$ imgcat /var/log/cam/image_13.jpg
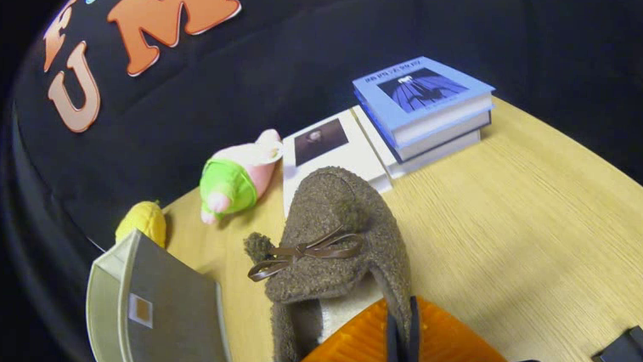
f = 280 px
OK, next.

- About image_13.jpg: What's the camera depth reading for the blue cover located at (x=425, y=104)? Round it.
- approximately 0.35m
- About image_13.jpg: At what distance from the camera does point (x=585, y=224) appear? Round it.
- approximately 0.21m
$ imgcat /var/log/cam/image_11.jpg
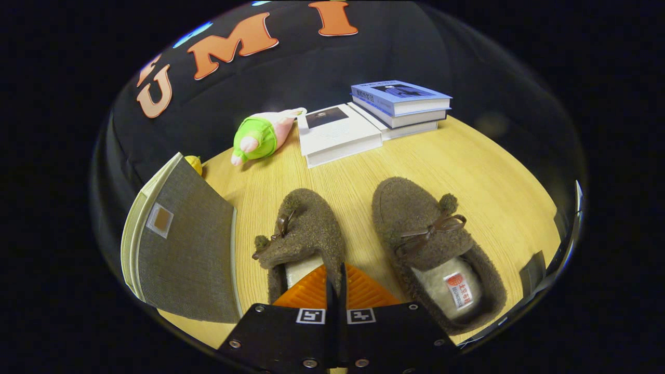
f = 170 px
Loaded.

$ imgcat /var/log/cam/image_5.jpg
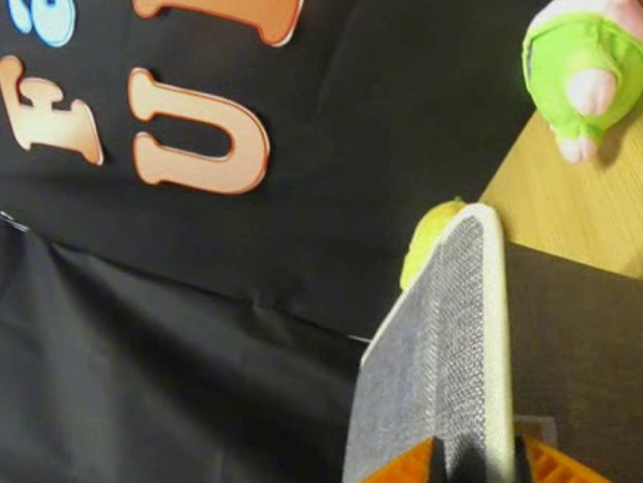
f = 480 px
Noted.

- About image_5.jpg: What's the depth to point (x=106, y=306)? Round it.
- approximately 1.13m
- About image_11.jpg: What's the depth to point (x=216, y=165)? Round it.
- approximately 0.49m
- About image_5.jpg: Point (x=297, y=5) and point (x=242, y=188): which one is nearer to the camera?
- point (x=297, y=5)
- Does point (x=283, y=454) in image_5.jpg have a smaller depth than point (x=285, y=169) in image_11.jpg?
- no
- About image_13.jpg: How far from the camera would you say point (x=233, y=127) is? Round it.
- approximately 0.76m
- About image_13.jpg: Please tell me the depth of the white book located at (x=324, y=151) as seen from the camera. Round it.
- approximately 0.50m
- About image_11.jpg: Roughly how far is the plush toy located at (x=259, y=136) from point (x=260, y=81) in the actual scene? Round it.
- approximately 0.40m
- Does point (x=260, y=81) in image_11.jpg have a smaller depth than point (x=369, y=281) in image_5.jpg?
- yes
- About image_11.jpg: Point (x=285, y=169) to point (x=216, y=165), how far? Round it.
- approximately 0.34m
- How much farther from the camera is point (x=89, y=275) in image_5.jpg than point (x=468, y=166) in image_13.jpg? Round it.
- 0.82m
